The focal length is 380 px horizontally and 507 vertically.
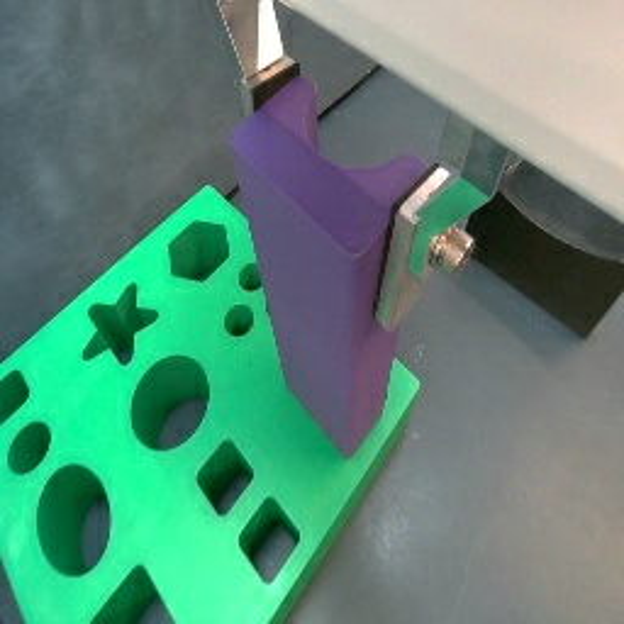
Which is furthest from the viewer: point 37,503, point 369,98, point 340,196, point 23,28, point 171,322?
point 369,98

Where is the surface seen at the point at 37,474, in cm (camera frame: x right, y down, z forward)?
(-16.7, 7.5, 23.6)

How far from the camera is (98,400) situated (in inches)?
10.13

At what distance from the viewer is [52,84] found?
1.058 ft

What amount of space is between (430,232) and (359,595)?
206 mm

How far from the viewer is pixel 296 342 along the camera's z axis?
19.1cm

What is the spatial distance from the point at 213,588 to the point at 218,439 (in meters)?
0.064

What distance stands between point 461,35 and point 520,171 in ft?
1.237

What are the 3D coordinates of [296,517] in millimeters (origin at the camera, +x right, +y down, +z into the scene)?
(-5, 88, 219)

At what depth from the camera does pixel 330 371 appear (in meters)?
0.174

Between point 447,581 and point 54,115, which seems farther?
point 54,115

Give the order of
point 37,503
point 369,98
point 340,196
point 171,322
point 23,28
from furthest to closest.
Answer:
point 369,98
point 23,28
point 171,322
point 37,503
point 340,196

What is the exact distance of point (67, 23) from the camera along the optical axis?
1.072ft

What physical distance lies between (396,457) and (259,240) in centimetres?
18.2

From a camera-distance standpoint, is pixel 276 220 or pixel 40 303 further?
pixel 40 303

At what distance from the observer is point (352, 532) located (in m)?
0.260

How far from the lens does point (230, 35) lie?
0.127 metres

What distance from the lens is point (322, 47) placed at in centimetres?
45.6

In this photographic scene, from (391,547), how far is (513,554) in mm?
80

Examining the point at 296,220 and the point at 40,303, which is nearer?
the point at 296,220

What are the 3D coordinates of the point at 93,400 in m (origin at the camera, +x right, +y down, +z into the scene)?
(-0.143, 0.044, 0.257)

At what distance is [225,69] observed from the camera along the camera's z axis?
0.398 m

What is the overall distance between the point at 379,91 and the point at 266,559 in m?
0.428
